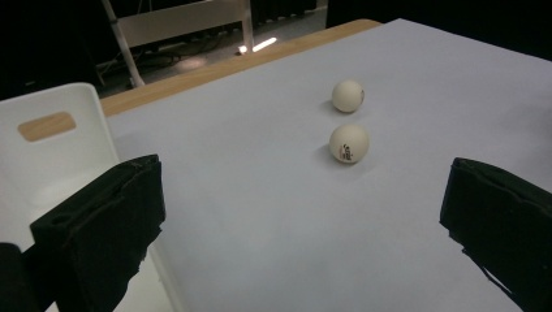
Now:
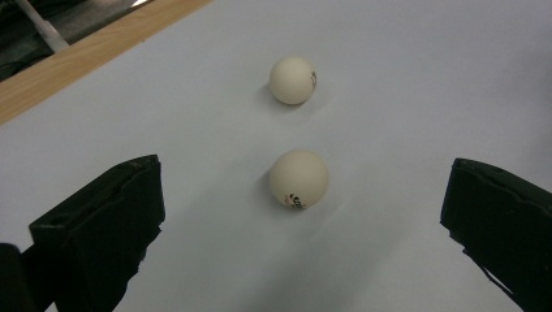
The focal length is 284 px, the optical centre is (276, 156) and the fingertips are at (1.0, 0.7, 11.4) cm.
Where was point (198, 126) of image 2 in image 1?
[277, 118]
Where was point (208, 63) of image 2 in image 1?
[287, 86]
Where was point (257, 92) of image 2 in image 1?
[321, 104]
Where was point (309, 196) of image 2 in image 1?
[355, 149]
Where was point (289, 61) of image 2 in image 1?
[347, 81]
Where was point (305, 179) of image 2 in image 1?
[353, 139]
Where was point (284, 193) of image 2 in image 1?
[339, 145]
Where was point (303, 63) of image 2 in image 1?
[357, 83]
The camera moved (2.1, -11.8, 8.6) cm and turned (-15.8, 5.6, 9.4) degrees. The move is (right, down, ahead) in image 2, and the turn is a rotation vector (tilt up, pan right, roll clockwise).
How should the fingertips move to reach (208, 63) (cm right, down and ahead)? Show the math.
Same point in image 1: (287, 86)
Lens distortion: small
Corrected for the turn = (287, 86) rotated by (15.8, -5.6, -9.4) degrees = (239, -4)
Parallax in y = -4 - 63 = -67 px
Pixels from centre = -4 - 156 = -160 px
Depth = (focal length * move down - pixels from centre * move ahead) / parallax = (284 * (-11.8) - (-160) * 8.6) / (-67) = (-3351.2 - (-1376)) / (-67) = -1975.2 / (-67) = 29.5 cm
Right of the camera = (x - centre x) * depth / focal length = (208 - 276) * 29.5 / 284 = -7.1 cm
Down from the camera = (y - centre y) * depth / focal length = (63 - 156) * 29.5 / 284 = -9.7 cm
Offset = (right, down, depth) - fingertips = (-7.1, -9.7, 29.5) - (1.0, 0.7, 11.4) = (-8.1, -10.4, 18.1) cm
Is that point where the fingertips would close? no
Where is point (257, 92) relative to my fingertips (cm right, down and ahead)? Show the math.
Same point in image 1: (321, 104)
Lens distortion: small
Corrected for the turn = (321, 104) rotated by (15.8, -5.6, -9.4) degrees = (279, 12)
Parallax in y = 12 - 92 = -80 px
Pixels from centre = 12 - 156 = -144 px
Depth = (focal length * move down - pixels from centre * move ahead) / parallax = (284 * (-11.8) - (-144) * 8.6) / (-80) = (-3351.2 - (-1238.4)) / (-80) = -2112.8 / (-80) = 26.4 cm
Right of the camera = (x - centre x) * depth / focal length = (257 - 276) * 26.4 / 284 = -1.8 cm
Down from the camera = (y - centre y) * depth / focal length = (92 - 156) * 26.4 / 284 = -5.9 cm
Offset = (right, down, depth) - fingertips = (-1.8, -5.9, 26.4) - (1.0, 0.7, 11.4) = (-2.8, -6.6, 15.0) cm
Is that point where the fingertips would close? no
